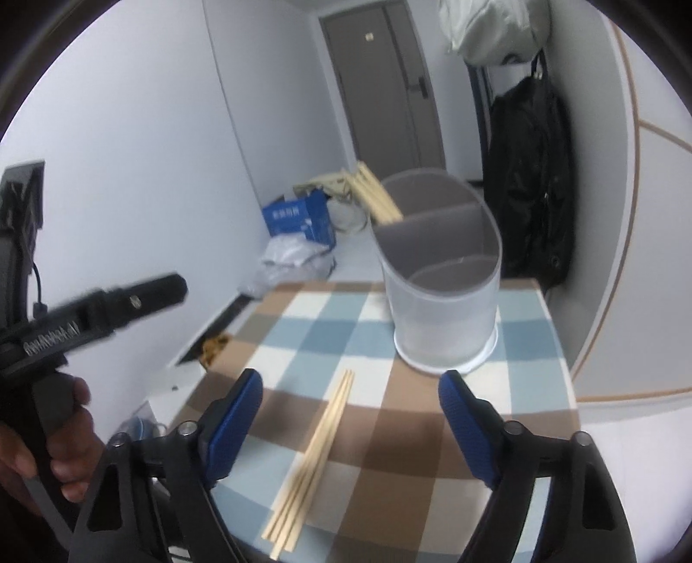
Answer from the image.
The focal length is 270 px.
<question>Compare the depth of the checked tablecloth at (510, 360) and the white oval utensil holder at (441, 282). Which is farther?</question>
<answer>The checked tablecloth is the more distant one.</answer>
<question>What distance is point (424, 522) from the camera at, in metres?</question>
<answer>Approximately 0.142 metres.</answer>
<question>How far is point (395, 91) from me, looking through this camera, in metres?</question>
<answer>1.834 metres from the camera.</answer>
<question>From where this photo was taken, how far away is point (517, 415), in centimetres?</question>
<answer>Looks like 19.0 centimetres.</answer>
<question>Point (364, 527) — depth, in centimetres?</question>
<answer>Estimated at 14.8 centimetres.</answer>
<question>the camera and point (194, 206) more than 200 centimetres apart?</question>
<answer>No.</answer>
